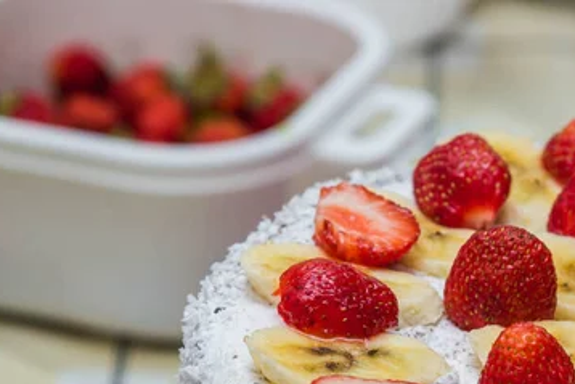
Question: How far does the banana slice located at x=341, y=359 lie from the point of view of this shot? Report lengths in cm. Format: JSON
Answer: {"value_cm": 56.2}

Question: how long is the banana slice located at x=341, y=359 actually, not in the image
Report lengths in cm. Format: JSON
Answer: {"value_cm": 4.7}

